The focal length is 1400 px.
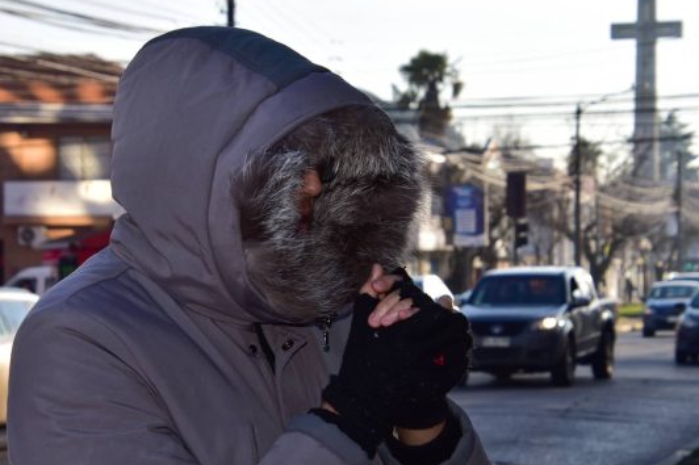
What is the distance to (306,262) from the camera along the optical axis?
6.74 ft

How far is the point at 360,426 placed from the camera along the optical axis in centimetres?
197

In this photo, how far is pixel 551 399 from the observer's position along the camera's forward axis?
18189 millimetres

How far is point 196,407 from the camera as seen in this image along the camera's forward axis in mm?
2050

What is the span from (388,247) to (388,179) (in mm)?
120

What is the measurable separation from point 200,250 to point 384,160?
1.09 feet

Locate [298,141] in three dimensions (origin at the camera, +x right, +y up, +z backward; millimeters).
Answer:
(-76, 137, -2097)

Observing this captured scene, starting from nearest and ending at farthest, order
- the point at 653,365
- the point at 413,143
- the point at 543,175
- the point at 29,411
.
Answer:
1. the point at 29,411
2. the point at 413,143
3. the point at 653,365
4. the point at 543,175

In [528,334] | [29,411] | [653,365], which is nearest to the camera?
[29,411]

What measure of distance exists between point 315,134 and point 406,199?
0.65 feet

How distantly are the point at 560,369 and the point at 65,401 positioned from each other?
61.0ft

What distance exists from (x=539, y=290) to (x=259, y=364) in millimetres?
19554

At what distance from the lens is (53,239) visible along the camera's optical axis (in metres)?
45.6

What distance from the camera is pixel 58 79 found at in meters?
48.5

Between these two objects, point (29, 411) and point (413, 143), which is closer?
point (29, 411)

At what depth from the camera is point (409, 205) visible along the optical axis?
2.23 m

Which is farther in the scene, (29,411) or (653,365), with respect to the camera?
(653,365)

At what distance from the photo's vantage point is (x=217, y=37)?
7.30ft

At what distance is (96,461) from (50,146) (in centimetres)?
4780

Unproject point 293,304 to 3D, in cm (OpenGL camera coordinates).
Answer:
(-8, -11, -210)

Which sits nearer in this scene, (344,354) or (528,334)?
(344,354)

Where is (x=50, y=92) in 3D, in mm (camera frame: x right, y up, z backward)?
(-10368, 4854, -48537)

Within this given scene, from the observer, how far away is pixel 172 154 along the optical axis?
81.1 inches
